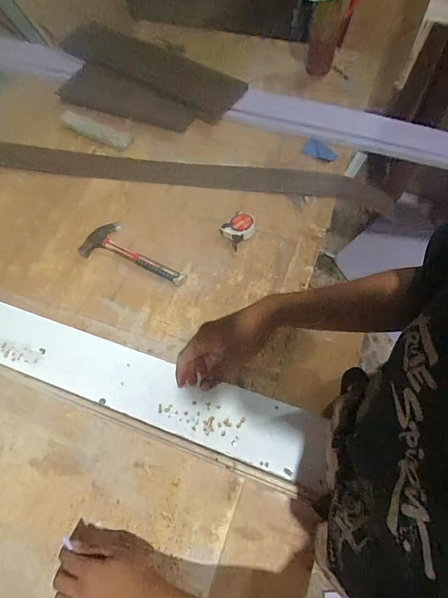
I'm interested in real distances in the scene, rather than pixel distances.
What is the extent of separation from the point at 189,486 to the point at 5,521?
31.6 centimetres

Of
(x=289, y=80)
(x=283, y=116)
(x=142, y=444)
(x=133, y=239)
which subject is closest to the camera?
(x=142, y=444)

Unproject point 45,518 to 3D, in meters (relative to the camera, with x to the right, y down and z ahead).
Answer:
(-0.303, 0.371, 0.592)

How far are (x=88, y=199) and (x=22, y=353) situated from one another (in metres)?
0.445

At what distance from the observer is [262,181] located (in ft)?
3.235

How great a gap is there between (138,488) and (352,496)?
396 millimetres

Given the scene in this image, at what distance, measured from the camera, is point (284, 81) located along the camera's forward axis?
1.160 m

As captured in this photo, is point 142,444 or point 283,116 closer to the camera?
point 142,444

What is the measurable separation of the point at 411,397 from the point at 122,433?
52.7 centimetres

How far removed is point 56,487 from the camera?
0.616m

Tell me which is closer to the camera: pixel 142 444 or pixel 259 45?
pixel 142 444

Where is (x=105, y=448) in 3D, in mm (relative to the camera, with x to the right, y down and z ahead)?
(-220, 277, 647)

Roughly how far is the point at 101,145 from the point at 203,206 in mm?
376

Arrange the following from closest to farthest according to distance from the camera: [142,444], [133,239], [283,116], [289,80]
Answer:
[142,444]
[133,239]
[283,116]
[289,80]

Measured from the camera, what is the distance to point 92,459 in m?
0.640

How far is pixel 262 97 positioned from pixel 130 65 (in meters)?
0.411

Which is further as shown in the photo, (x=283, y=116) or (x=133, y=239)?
(x=283, y=116)

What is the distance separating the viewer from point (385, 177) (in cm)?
129.1

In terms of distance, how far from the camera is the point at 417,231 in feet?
4.724

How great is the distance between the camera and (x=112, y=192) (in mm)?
942

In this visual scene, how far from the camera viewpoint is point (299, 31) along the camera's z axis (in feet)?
3.422

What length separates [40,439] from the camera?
657 mm

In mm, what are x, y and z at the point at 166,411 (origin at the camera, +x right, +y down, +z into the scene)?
(-108, 209, 652)
